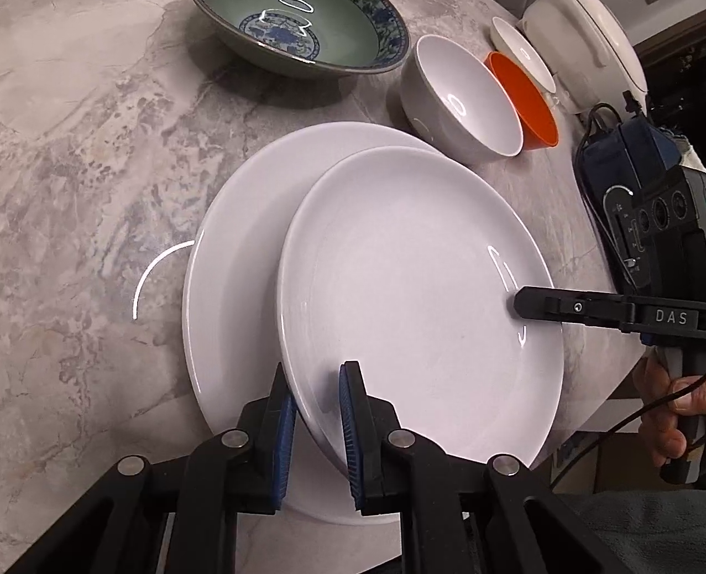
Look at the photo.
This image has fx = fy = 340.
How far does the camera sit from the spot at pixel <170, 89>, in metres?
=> 0.152 metres.
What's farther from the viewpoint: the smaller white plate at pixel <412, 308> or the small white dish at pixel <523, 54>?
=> The small white dish.
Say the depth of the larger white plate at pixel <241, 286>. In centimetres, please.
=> 13.9 centimetres.
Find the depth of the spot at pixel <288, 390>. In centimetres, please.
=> 10.4 centimetres.
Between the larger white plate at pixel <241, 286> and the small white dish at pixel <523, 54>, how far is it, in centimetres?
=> 60.2 centimetres.
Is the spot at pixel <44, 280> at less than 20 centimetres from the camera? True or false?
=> True.
